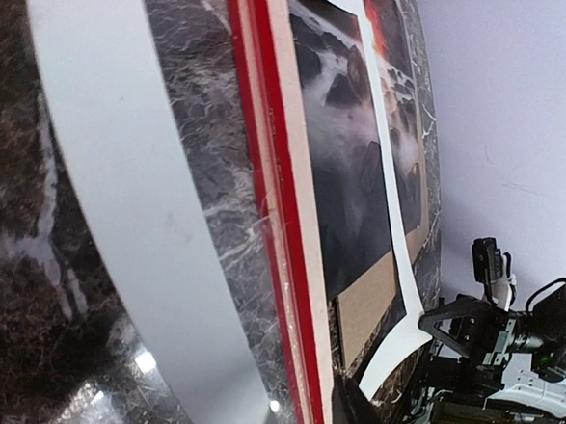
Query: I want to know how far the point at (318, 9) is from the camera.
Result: 194 mm
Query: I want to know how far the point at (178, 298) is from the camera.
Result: 120 mm
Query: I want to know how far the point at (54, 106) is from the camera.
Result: 79 mm
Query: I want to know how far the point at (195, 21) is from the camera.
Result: 121 mm
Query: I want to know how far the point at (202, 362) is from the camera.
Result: 129 mm
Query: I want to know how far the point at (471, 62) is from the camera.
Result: 555 mm
